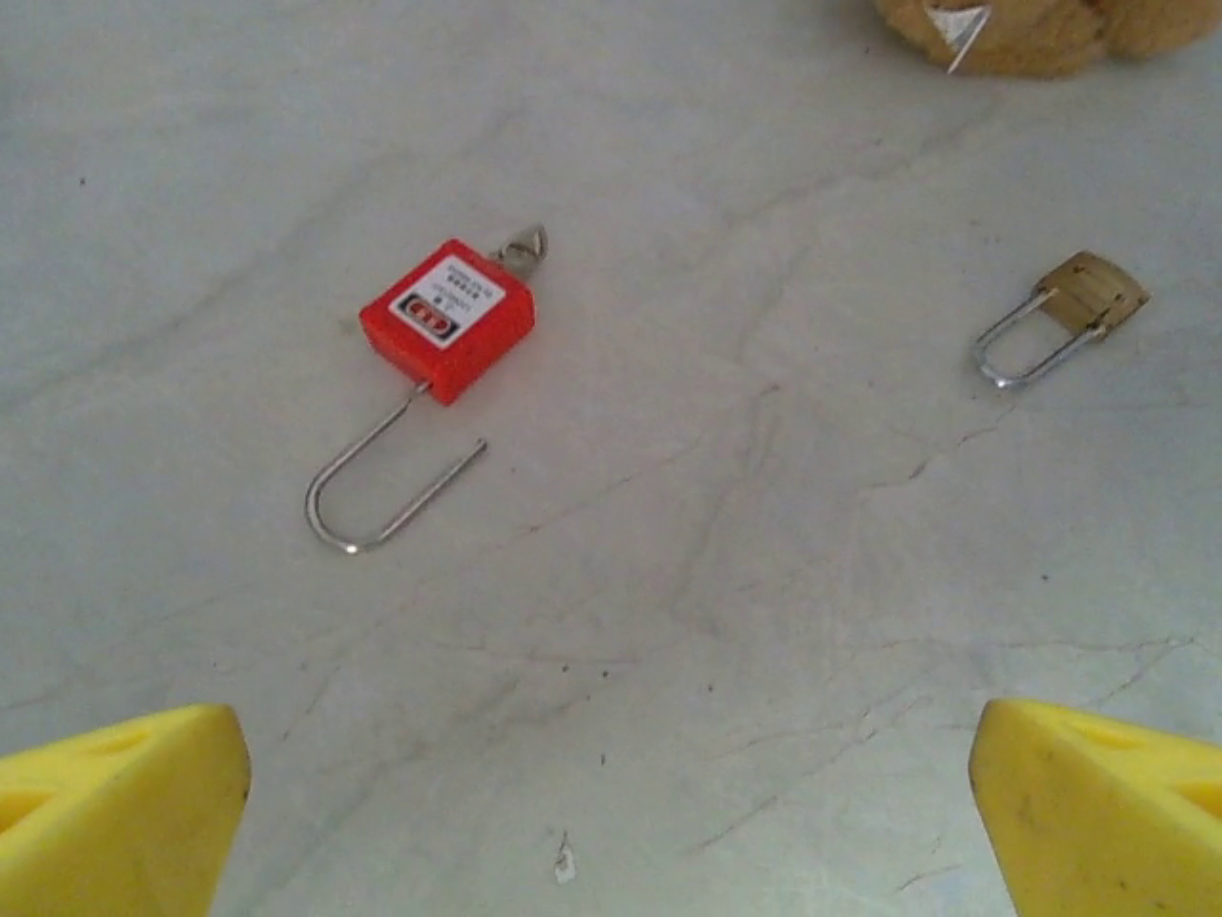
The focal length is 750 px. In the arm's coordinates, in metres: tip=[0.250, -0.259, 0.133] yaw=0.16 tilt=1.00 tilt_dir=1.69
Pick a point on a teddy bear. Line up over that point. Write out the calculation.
Teddy bear: pixel (1045, 39)
Going straight down, the gripper lands at: (581, 833)
Gap right in the image ≈ 0.203 m
Gap up in the image ≈ 0.310 m
Image right, in the arm's axes = (cos(yaw), sin(yaw)) = (cos(0.16), sin(0.16)) = (0.987, 0.159)
Image up, in the arm's axes = (-sin(yaw), cos(yaw)) = (-0.159, 0.987)
Move = gap right × image right + gap up × image up = 0.203 × (0.987, 0.159) + 0.310 × (-0.159, 0.987) = (0.151, 0.338) m
Goal = tip + move = (0.250, -0.259) + (0.151, 0.338) = (0.401, 0.079) m
Length of the move = √(0.151² + 0.338²) = 0.370 m
Lined up already (within 0.02 m)? 0.370 ≥ 0.02, so no
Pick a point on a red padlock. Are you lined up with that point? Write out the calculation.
Red padlock: pixel (461, 310)
Going straight down, the gripper lands at: (581, 833)
Gap right in the image ≈ -0.041 m
Gap up in the image ≈ 0.153 m
Image right, in the arm's axes = (cos(yaw), sin(yaw)) = (cos(0.16), sin(0.16)) = (0.987, 0.159)
Image up, in the arm's axes = (-sin(yaw), cos(yaw)) = (-0.159, 0.987)
Move = gap right × image right + gap up × image up = -0.041 × (0.987, 0.159) + 0.153 × (-0.159, 0.987) = (-0.065, 0.144) m
Goal = tip + move = (0.250, -0.259) + (-0.065, 0.144) = (0.185, -0.115) m
Length of the move = √((-0.065)² + 0.144²) = 0.158 m
Lined up (within 0.02 m)? 0.158 ≥ 0.02, so no
